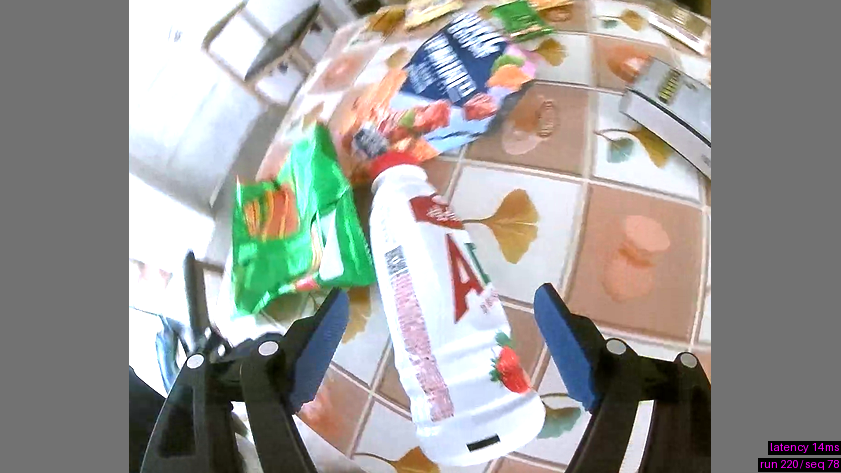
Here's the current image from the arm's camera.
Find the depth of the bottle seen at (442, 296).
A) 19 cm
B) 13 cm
B
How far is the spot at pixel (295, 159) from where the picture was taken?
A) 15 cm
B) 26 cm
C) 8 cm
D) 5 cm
B
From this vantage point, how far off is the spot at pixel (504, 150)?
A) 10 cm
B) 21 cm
B
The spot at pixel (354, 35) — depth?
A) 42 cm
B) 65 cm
A
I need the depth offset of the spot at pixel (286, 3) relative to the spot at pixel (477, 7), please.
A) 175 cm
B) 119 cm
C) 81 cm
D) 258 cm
C
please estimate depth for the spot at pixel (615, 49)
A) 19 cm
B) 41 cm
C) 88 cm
A
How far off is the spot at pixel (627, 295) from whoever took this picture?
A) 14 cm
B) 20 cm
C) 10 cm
A
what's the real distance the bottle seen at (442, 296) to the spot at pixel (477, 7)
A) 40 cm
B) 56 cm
A
